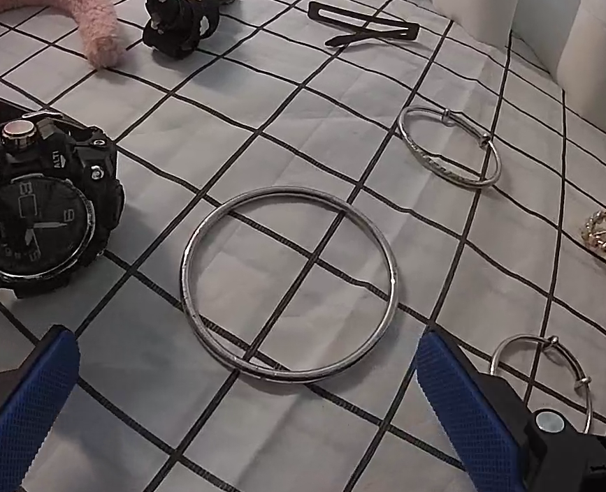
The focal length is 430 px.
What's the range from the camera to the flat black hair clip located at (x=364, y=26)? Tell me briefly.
Maybe 24.2 cm.

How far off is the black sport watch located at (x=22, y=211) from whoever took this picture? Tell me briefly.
About 10.1 cm from the camera.

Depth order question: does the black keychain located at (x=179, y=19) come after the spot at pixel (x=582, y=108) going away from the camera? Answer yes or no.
No

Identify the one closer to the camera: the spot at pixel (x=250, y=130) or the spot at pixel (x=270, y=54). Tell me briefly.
That's the spot at pixel (x=250, y=130).

